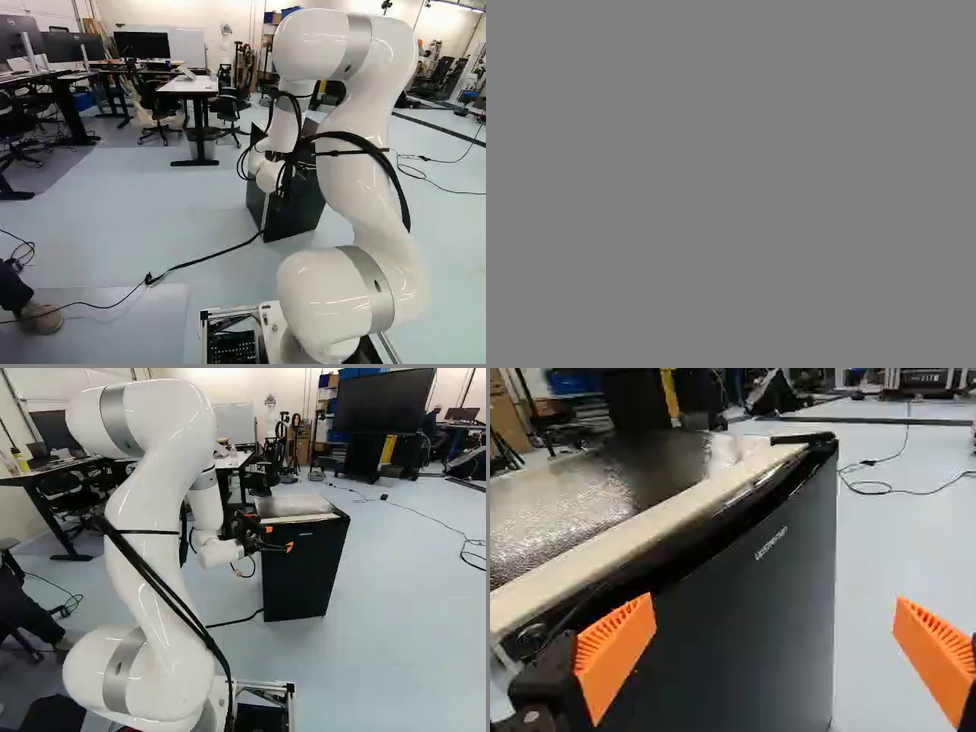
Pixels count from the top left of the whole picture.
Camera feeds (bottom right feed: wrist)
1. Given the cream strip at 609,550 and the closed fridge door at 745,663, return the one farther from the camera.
closed fridge door
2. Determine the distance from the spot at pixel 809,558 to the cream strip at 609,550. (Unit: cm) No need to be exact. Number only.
30
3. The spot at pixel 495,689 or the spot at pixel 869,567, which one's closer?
spot at pixel 495,689
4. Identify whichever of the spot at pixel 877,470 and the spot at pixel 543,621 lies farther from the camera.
spot at pixel 877,470
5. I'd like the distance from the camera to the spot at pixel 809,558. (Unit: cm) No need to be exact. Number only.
47
